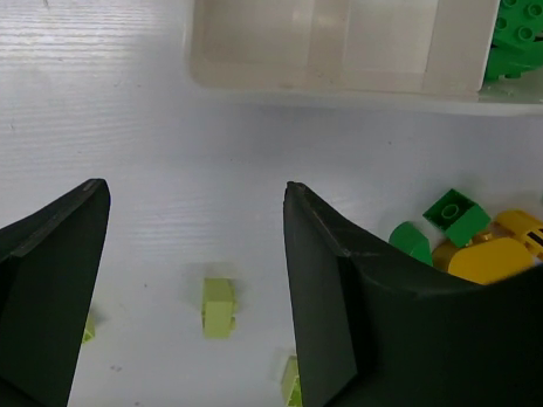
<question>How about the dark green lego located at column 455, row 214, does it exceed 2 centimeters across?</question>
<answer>yes</answer>
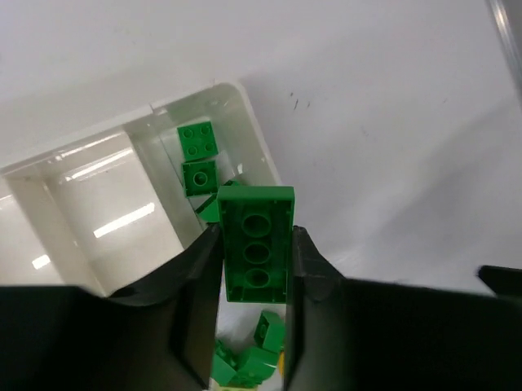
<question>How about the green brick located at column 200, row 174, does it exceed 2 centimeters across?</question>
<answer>yes</answer>
